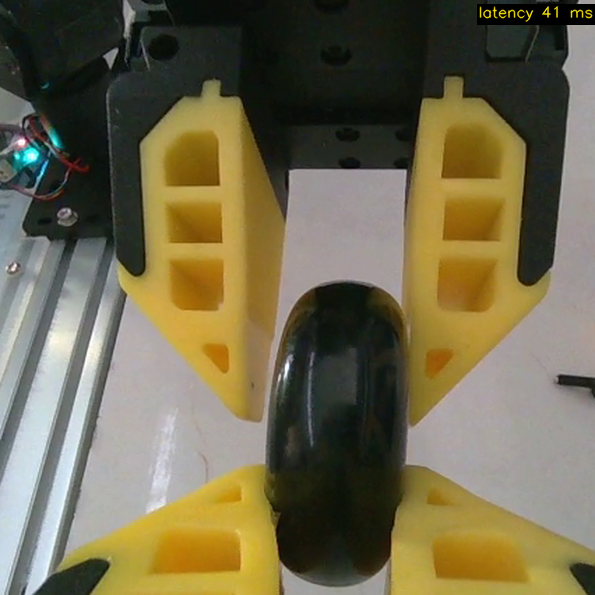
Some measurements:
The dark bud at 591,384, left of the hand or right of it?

right

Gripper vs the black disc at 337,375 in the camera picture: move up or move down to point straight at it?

up

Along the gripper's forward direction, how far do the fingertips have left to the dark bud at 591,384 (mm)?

171 mm

